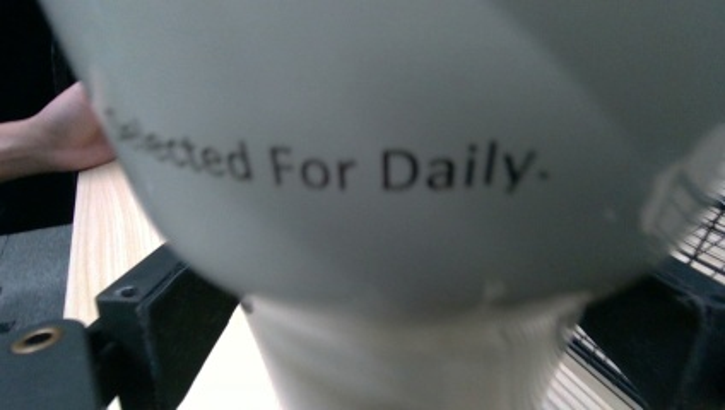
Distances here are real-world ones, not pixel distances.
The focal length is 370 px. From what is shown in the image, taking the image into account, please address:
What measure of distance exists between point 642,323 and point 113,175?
0.44m

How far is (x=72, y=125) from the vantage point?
1.223 ft

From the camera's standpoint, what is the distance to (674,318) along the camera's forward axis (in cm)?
6.2

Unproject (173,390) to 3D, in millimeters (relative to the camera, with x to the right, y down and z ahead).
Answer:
(-35, 35, 68)

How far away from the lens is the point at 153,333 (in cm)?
6.1

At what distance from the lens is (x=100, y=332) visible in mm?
62

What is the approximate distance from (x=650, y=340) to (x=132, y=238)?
32.2 cm

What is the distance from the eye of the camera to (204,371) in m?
0.19

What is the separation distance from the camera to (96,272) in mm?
260

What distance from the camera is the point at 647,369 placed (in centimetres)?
6.9

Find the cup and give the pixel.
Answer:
[368, 171]

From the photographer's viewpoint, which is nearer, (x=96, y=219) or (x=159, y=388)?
(x=159, y=388)

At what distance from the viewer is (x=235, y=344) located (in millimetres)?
206

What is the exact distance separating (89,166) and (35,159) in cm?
4.5

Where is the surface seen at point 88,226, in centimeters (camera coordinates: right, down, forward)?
(-22.9, 1.8, 30.8)
